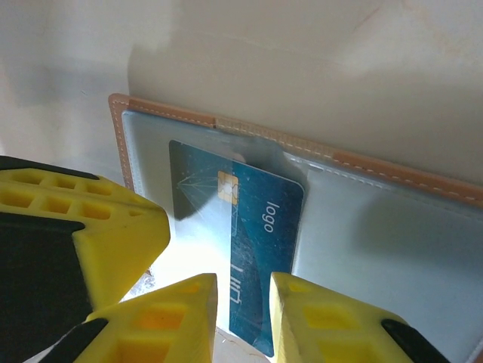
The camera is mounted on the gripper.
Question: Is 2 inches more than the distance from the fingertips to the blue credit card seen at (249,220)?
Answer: Yep.

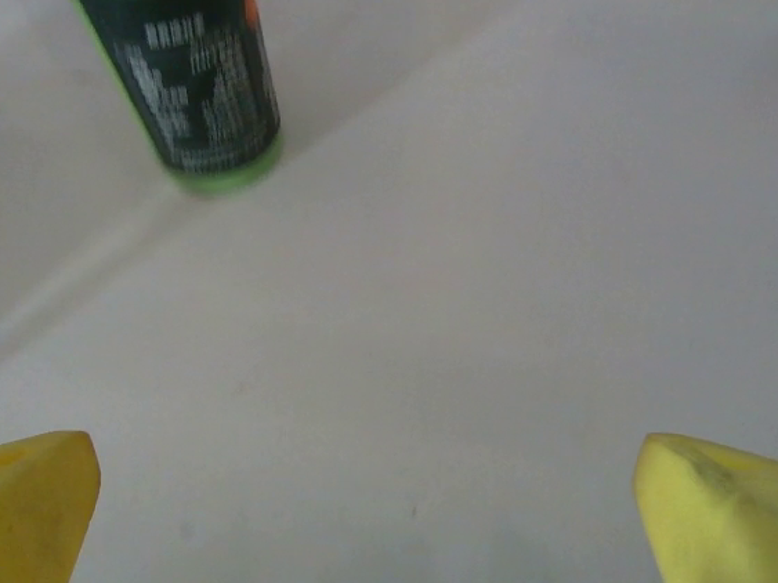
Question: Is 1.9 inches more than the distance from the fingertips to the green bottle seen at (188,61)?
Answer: Nope.

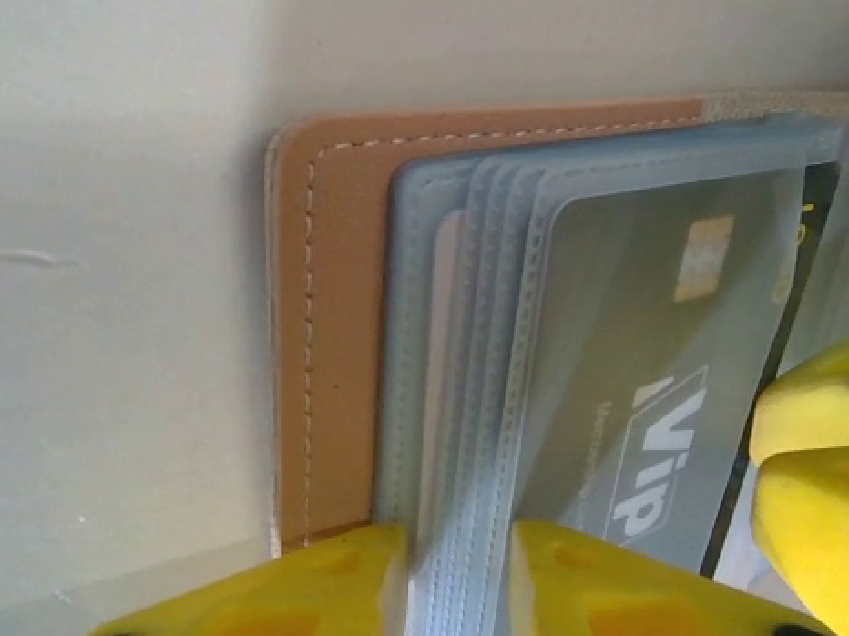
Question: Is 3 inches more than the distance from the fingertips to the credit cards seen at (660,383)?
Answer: Yep.

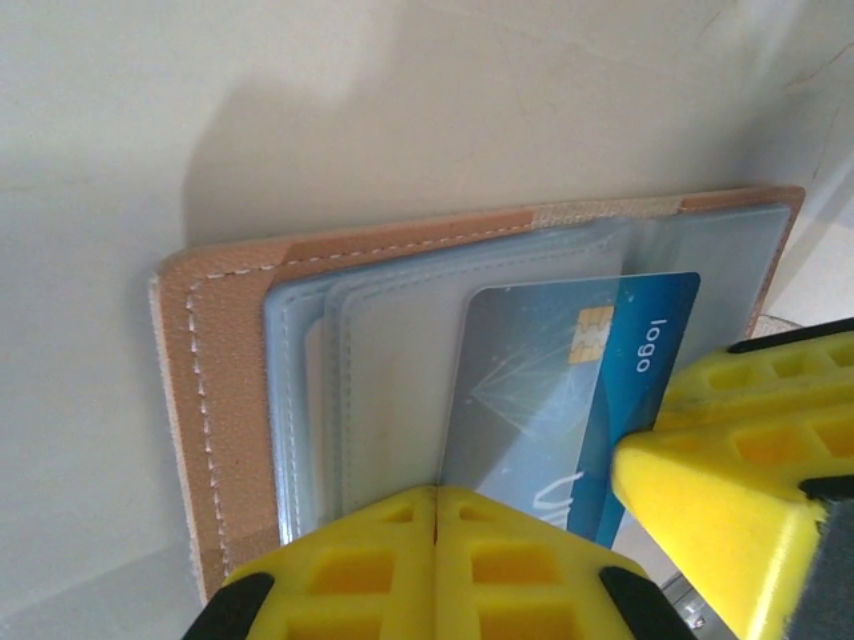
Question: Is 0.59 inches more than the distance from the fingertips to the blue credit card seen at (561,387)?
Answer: Nope.

